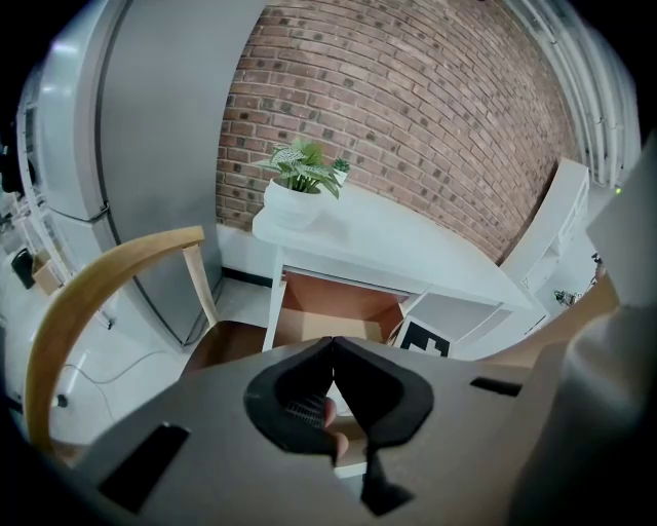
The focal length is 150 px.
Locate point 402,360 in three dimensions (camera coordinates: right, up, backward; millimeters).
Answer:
(35, -48, -64)

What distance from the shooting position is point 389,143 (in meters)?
0.57

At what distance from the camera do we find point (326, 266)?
258mm

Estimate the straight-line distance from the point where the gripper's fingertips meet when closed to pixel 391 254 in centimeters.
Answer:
13.6

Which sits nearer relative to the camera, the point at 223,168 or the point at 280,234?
the point at 280,234

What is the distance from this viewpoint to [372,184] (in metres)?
0.69

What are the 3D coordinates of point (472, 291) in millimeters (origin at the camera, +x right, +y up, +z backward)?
(276, -57, -239)

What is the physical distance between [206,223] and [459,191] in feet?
4.40

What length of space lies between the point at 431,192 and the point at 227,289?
1.34 meters

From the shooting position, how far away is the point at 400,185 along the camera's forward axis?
27.14 inches

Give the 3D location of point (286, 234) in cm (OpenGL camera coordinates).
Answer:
(-4.6, 2.8, -15.5)

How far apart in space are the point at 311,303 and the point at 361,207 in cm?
26.1

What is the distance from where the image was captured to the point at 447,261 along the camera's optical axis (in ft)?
0.97

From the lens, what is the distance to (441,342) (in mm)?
134

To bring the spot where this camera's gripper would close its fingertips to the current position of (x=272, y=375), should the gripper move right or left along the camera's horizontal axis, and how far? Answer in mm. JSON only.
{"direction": "left", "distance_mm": 32}

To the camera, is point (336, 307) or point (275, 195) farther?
point (336, 307)

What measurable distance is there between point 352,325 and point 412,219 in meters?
0.41

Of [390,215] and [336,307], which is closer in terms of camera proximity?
[336,307]

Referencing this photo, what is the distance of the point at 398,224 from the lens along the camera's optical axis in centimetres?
35.8

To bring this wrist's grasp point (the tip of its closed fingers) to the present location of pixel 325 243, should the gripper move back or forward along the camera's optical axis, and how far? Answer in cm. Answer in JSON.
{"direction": "forward", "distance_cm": 5.4}

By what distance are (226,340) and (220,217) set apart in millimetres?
709

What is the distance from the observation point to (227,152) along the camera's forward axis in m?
0.55

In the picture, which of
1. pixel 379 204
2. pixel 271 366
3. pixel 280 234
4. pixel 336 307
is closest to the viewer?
pixel 271 366

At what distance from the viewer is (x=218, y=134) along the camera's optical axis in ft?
1.42

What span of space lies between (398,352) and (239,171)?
2.800 feet

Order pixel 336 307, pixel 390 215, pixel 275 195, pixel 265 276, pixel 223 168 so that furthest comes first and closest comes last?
pixel 265 276 → pixel 223 168 → pixel 390 215 → pixel 336 307 → pixel 275 195

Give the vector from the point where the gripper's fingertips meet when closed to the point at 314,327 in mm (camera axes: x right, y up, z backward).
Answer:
(-48, -102, -243)
